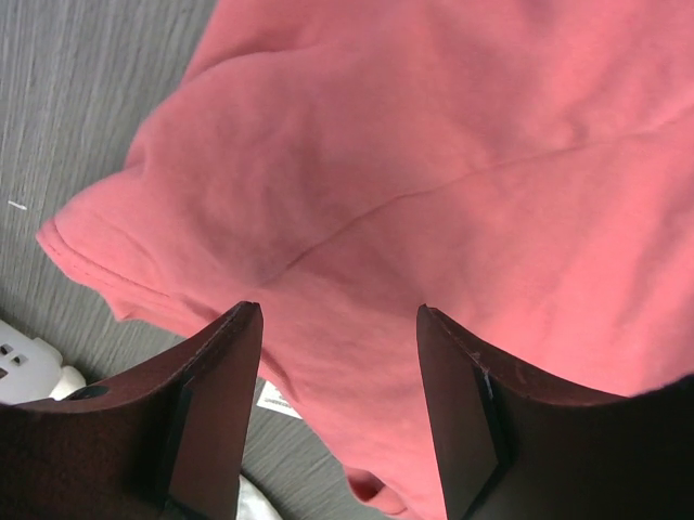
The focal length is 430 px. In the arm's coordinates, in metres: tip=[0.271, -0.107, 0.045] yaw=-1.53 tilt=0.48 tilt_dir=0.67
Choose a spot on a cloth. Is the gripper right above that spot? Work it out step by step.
Cloth: pixel (352, 163)
Where the gripper would land: (357, 280)
Gap right in the image ≈ -0.002 m
Gap up in the image ≈ 0.047 m
Image right, in the arm's axes = (cos(yaw), sin(yaw)) = (cos(-1.53), sin(-1.53)) = (0.041, -0.999)
Image up, in the arm's axes = (-sin(yaw), cos(yaw)) = (0.999, 0.041)
Move = gap right × image right + gap up × image up = -0.002 × (0.041, -0.999) + 0.047 × (0.999, 0.041) = (0.047, 0.004) m
New position = tip + move = (0.271, -0.107) + (0.047, 0.004) = (0.318, -0.103) m
Length of the move = √(0.047² + 0.004²) = 0.047 m
Lined up (within 0.02 m)? 0.047 ≥ 0.02, so no
